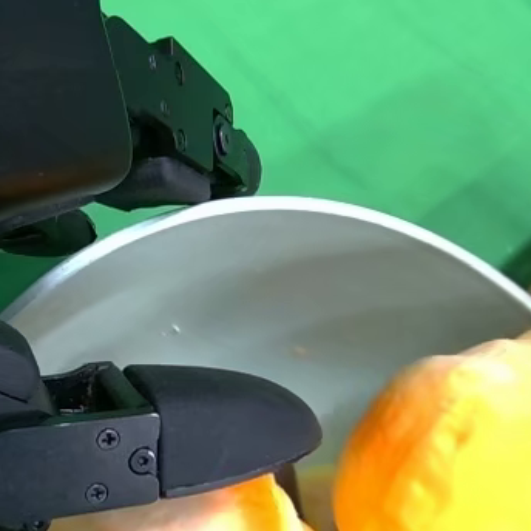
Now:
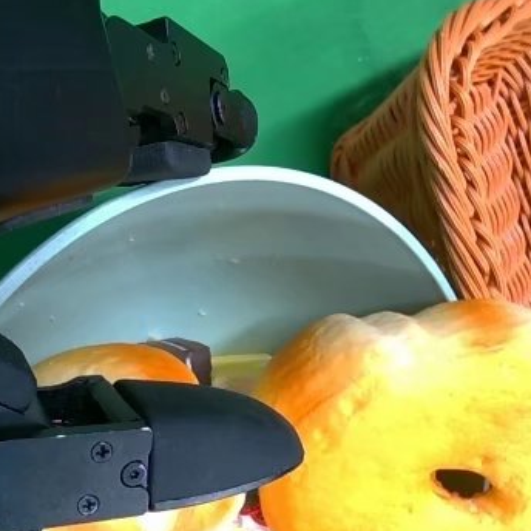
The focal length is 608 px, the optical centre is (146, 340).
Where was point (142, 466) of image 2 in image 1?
moved
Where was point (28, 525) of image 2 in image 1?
on the gripper
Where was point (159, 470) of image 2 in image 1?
moved
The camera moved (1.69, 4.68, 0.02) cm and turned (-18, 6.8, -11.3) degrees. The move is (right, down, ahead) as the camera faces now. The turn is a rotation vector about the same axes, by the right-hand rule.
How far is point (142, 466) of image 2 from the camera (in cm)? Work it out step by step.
Same point in image 1: it moved, so can't triangulate
Depth by eye ≈ 11.7 cm
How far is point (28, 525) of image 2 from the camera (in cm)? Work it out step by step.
Same point in image 1: it moves with the camera, so can't triangulate
Depth by eye ≈ 11.1 cm
